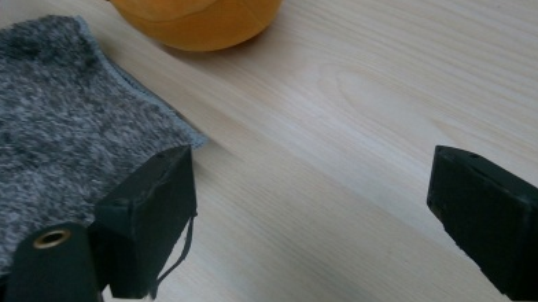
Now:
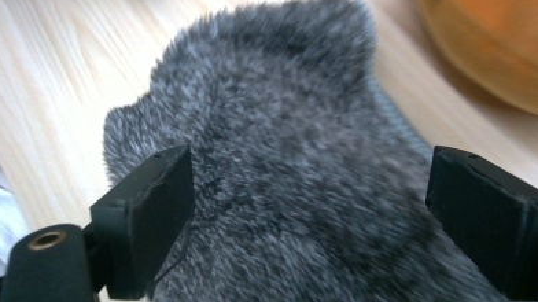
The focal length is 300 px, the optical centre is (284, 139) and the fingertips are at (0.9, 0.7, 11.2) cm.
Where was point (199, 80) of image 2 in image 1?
out of view
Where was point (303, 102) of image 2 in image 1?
[46, 84]
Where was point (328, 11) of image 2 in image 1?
[46, 24]
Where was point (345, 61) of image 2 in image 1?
[71, 52]
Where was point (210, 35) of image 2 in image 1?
out of view
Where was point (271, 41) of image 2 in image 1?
[11, 51]
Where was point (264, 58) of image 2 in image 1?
[7, 63]
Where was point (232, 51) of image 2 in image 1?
out of view
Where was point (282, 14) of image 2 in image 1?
[11, 32]
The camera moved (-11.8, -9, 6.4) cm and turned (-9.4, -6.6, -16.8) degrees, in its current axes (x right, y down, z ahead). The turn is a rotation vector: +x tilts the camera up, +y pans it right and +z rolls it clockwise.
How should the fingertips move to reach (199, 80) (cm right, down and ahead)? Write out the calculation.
In image 1: out of view, so can't triangulate
Depth ~ 11.8 cm
Right of the camera = (x - centre x) * depth / focal length = (199 - 284) * 11.8 / 300 = -3.3 cm
Down from the camera = (y - centre y) * depth / focal length = (80 - 139) * 11.8 / 300 = -2.3 cm
From the fingertips = (right, down, depth) - fingertips = (-3.3, -2.3, 11.8) - (0.9, 0.7, 11.2) = (-4.2, -3.0, 0.6) cm
Would closing now pinch that exact spot? no
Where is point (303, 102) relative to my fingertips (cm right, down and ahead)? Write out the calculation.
In image 1: (46, 84)
Lens distortion: small
With the camera's turn undone = (46, 84) rotated by (9.4, 6.6, 16.8) degrees = (117, -24)
Parallax in x = 117 - 303 = -186 px
Pixels from centre = 117 - 284 = -167 px
Depth = (focal length * move right - pixels from centre * move ahead) / parallax = (300 * (-11.8) - (-167) * 6.4) / (-186) = (-3540 - (-1068.8)) / (-186) = -2471.2 / (-186) = 13.3 cm
Right of the camera = (x - centre x) * depth / focal length = (303 - 284) * 13.3 / 300 = 0.8 cm
Down from the camera = (y - centre y) * depth / focal length = (102 - 139) * 13.3 / 300 = -1.6 cm
From the fingertips = (right, down, depth) - fingertips = (0.8, -1.6, 13.3) - (0.9, 0.7, 11.2) = (-0.1, -2.3, 2.1) cm
Would closing now pinch that exact spot? no
